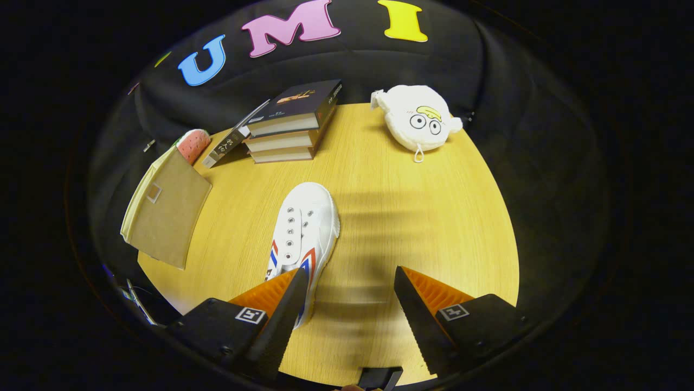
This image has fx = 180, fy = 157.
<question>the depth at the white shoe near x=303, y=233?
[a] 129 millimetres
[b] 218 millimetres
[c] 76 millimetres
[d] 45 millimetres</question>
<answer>b</answer>
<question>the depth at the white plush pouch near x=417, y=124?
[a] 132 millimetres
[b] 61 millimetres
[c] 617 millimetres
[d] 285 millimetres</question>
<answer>d</answer>
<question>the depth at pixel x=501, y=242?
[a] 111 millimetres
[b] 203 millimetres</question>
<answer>b</answer>
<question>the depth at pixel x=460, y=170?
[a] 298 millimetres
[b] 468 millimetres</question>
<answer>a</answer>
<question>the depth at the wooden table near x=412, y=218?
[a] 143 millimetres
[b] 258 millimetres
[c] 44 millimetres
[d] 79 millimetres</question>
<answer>b</answer>
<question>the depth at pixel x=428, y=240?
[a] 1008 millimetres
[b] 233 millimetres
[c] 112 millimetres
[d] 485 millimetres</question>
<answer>b</answer>
